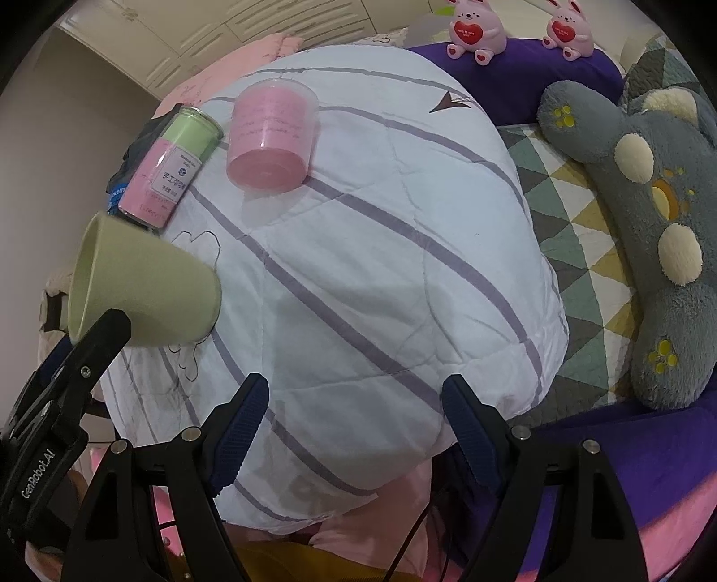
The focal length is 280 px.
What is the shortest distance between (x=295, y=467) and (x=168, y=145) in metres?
0.302

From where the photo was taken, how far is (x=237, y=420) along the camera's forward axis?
82 mm

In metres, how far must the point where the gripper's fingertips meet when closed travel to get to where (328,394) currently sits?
0.017

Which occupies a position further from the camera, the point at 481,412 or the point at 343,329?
the point at 343,329

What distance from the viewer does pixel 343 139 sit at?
170 millimetres

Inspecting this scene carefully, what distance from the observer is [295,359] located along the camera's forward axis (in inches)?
5.71

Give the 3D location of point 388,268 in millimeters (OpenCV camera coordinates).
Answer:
(17, -19, 138)

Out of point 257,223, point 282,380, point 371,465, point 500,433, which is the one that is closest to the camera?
point 500,433

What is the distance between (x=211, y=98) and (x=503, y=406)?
533mm

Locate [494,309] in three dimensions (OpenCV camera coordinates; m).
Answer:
(0.069, 0.001, 0.122)

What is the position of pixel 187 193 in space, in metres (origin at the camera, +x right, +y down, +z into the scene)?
(-0.181, -0.124, 0.243)

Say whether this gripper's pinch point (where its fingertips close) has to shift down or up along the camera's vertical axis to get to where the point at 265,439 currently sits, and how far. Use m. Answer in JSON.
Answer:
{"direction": "down", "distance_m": 0.040}

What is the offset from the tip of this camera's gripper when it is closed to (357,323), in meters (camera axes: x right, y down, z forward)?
(0.001, -0.028, 0.007)

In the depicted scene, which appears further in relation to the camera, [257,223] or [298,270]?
[257,223]

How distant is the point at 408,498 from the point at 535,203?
20.52 inches

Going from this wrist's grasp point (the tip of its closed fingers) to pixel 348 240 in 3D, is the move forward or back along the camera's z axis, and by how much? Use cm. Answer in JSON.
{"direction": "forward", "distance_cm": 2.0}

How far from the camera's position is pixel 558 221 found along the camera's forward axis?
0.387 meters

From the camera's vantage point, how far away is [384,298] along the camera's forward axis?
0.442ft

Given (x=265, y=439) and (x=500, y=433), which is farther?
(x=265, y=439)

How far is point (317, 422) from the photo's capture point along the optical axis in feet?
0.437

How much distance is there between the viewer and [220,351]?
0.554 ft

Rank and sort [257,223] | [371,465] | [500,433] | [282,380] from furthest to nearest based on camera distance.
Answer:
[257,223], [282,380], [371,465], [500,433]

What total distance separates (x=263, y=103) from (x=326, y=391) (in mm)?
181

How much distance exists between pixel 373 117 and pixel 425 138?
4.7 cm

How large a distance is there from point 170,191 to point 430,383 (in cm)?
28.8

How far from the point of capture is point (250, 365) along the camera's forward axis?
15.6 cm

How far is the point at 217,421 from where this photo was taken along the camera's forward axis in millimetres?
77
